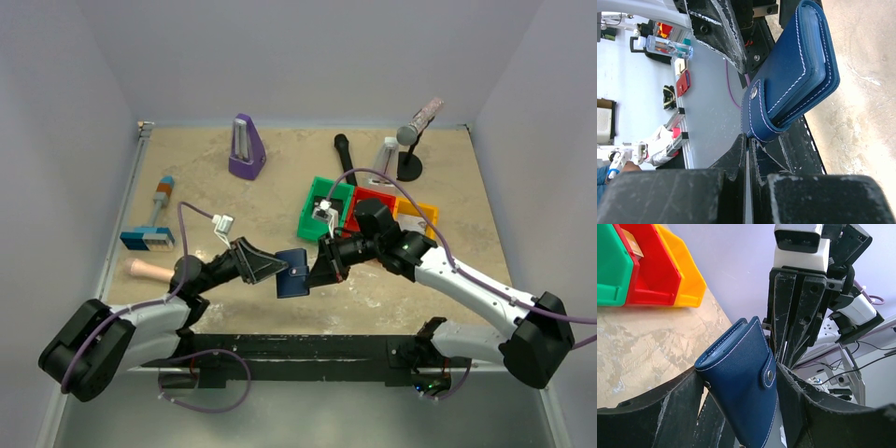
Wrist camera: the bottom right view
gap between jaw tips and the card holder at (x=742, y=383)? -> 14 mm
